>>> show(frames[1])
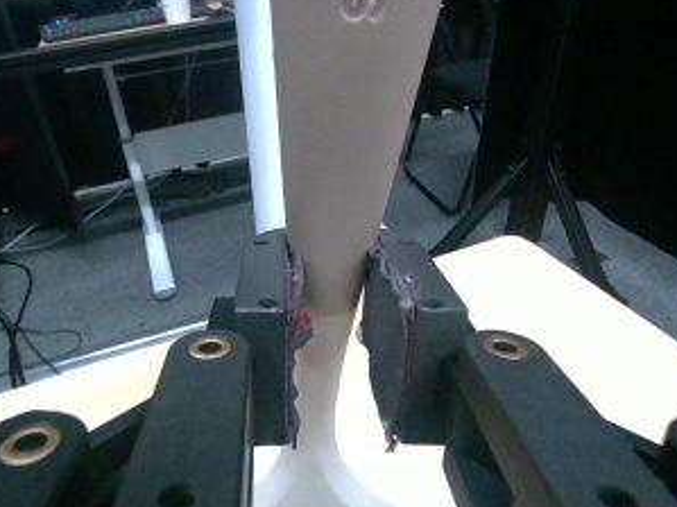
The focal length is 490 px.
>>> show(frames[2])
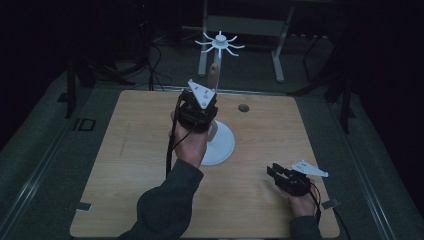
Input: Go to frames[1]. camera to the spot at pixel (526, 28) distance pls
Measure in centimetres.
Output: 135 centimeters
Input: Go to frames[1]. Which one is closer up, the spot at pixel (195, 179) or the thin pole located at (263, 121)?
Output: the thin pole located at (263, 121)
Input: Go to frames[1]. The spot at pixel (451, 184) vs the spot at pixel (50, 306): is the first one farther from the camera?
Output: yep
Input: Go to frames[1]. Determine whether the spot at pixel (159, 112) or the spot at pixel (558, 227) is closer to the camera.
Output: the spot at pixel (159, 112)
